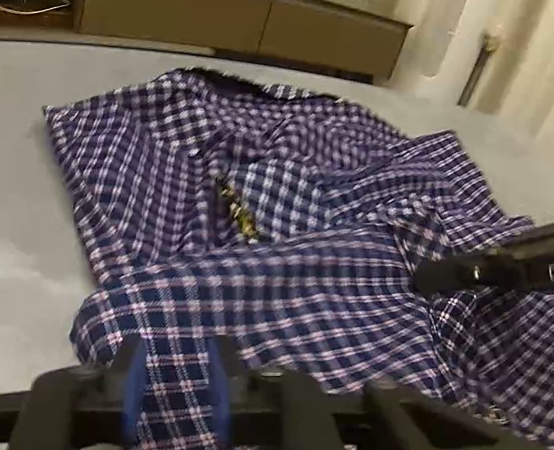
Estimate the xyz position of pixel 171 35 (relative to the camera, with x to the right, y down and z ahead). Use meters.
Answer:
(-0.278, -0.534, 1.367)

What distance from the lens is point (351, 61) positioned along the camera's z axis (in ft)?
5.513

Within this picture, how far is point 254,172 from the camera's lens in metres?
0.283

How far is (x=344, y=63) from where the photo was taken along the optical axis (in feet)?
5.500

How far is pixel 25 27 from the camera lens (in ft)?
3.906

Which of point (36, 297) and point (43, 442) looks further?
point (36, 297)

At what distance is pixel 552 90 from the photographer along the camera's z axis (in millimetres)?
1686

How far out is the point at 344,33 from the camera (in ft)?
5.244

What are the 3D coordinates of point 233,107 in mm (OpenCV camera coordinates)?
(-31, -89, 385)

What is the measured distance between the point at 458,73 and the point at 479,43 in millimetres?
146

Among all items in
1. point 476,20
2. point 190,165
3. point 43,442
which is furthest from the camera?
point 476,20

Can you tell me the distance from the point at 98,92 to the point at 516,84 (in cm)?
184.0

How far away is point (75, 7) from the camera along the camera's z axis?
4.059ft

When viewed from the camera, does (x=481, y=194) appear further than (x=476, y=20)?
No

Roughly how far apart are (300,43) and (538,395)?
1.467m

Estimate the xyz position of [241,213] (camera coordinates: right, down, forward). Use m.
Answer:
(-0.018, -0.006, 0.267)

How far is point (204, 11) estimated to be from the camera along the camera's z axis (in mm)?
1360

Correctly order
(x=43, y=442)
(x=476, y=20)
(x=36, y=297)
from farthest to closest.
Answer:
(x=476, y=20), (x=36, y=297), (x=43, y=442)

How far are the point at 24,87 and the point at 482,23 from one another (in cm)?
180.0

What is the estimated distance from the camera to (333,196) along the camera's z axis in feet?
0.990

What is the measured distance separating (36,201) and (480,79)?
1970mm

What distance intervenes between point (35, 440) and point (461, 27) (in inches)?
75.99

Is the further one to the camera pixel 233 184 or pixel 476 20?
pixel 476 20
